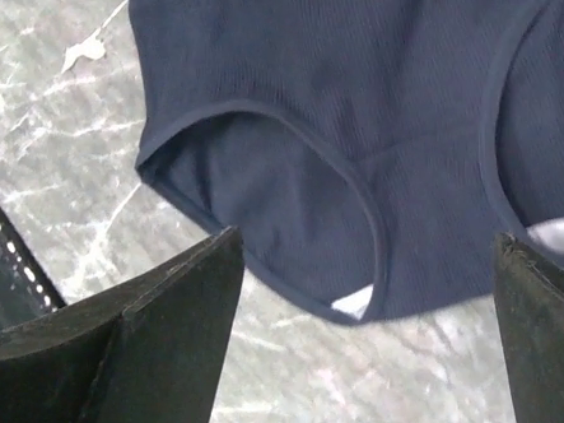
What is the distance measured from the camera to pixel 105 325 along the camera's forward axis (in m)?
0.091

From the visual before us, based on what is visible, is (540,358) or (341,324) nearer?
(540,358)

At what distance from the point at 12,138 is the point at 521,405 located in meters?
0.348

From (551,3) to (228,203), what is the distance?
0.190 meters

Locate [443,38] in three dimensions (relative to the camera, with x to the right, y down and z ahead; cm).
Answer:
(7.3, -7.8, 23.7)

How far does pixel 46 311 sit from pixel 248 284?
15.3 cm

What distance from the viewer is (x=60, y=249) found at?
37.7 centimetres

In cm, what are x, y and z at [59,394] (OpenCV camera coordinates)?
(-2.6, 2.2, 7.4)

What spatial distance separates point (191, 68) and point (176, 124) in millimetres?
32

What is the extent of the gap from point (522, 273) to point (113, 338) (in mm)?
75

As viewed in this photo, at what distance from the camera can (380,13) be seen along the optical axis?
0.810 ft

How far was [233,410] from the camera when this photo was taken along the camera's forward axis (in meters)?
0.347

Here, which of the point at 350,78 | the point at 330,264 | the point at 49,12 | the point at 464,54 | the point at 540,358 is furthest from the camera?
the point at 49,12

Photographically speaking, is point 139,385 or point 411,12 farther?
point 411,12

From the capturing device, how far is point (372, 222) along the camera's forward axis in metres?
0.269

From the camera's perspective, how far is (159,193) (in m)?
0.313

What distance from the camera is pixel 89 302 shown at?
10.2cm

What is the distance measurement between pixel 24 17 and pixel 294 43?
0.174 m

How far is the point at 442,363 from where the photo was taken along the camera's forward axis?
277 mm

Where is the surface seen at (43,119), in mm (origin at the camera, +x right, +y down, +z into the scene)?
(-139, -56, 357)

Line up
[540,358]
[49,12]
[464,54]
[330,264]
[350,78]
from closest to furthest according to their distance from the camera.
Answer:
1. [540,358]
2. [464,54]
3. [350,78]
4. [330,264]
5. [49,12]

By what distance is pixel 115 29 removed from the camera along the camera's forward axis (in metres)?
0.317
